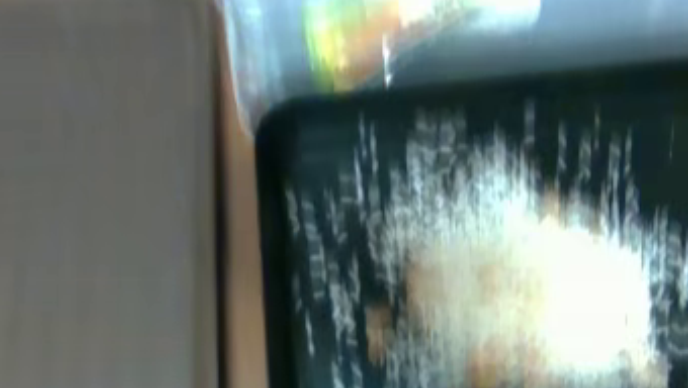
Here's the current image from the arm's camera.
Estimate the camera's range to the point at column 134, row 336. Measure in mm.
318 millimeters

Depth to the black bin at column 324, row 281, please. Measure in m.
0.332 meters

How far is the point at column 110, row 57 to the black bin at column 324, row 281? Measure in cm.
19.8 centimeters

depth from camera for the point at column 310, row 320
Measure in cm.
32.2 centimeters

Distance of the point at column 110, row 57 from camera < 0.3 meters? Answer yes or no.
no

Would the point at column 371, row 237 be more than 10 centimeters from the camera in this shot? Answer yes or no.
yes

